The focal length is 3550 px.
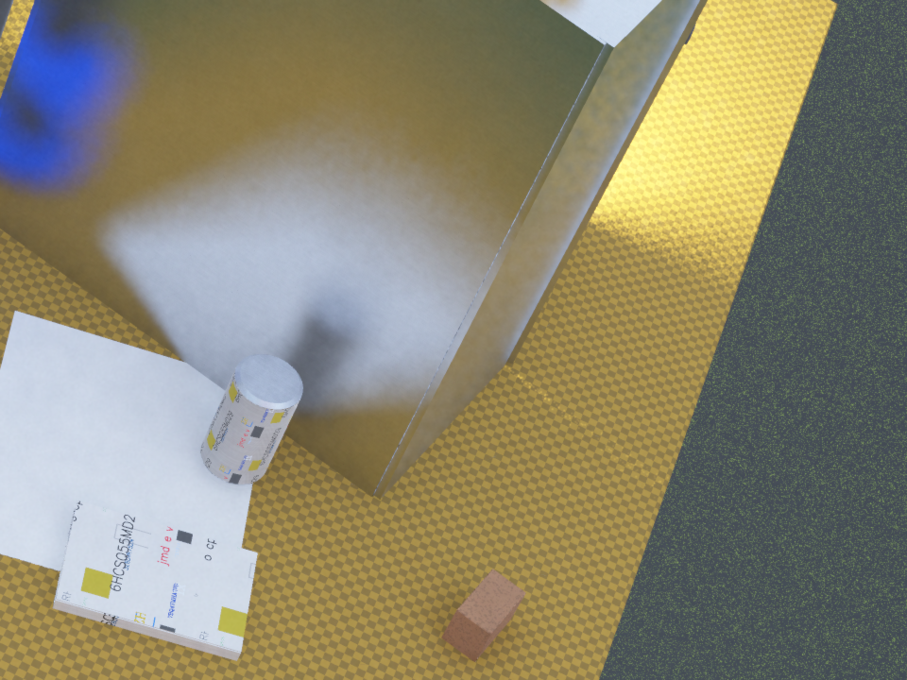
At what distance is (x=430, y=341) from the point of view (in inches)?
127.81

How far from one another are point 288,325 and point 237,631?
0.30 m

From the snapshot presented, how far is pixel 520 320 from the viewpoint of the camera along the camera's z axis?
3469 mm

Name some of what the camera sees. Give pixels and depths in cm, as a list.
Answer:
- can (251,418): 327.5 cm

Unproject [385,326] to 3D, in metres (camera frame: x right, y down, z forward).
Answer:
(-0.062, -0.013, 3.265)

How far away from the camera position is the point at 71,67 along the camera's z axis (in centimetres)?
329.4

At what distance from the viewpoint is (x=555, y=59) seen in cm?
299.7

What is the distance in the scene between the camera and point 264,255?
3296mm

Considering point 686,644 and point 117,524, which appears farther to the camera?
point 686,644

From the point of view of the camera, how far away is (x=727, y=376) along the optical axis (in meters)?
4.78

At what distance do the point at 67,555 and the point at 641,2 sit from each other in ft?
2.38

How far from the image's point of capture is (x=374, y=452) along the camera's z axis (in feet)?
11.03

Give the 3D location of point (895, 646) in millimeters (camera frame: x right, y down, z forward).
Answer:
(567, 393, 4561)

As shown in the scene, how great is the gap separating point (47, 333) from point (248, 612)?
13.89 inches

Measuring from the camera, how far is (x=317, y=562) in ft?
10.89

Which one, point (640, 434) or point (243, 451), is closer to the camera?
point (243, 451)

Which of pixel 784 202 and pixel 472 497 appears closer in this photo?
pixel 472 497

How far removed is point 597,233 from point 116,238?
593 millimetres
